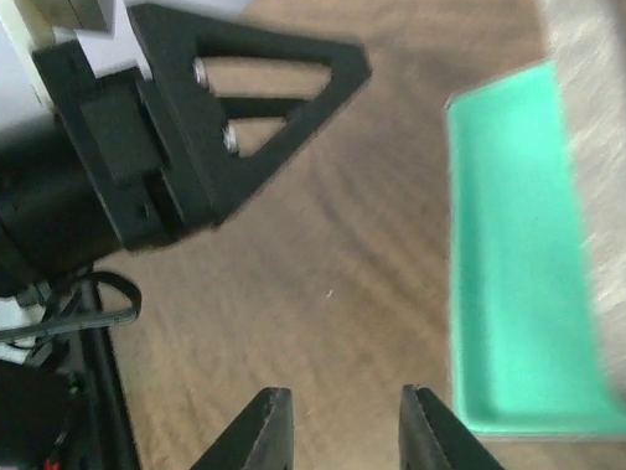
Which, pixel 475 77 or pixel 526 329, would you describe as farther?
pixel 475 77

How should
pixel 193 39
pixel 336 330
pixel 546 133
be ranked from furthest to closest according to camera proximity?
pixel 336 330
pixel 546 133
pixel 193 39

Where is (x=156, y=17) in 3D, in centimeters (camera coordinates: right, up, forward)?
(-4.5, 6.3, 14.3)

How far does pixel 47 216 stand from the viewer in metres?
0.16

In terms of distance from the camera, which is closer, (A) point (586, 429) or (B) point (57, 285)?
(A) point (586, 429)

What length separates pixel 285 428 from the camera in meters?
0.08

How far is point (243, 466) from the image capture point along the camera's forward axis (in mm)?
63

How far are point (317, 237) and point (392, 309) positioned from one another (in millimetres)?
71

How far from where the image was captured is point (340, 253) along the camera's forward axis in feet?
0.86

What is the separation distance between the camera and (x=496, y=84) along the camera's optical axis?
0.23m

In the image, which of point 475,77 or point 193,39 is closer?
point 193,39

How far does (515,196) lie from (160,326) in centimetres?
24.1

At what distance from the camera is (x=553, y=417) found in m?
0.16

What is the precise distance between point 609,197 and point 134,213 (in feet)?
0.41

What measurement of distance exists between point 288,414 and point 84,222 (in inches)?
4.54

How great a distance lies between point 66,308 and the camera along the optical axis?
39.9cm

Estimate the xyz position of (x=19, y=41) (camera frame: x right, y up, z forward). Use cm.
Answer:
(-9.2, 6.1, 15.6)

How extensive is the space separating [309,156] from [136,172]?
0.599 feet

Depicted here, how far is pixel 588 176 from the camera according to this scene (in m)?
0.12

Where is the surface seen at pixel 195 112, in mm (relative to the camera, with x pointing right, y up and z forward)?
(-35, 36, 146)

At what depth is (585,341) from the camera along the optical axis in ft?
0.55

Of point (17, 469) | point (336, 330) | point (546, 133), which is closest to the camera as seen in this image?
point (546, 133)

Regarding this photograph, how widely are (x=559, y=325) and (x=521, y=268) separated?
2.9cm
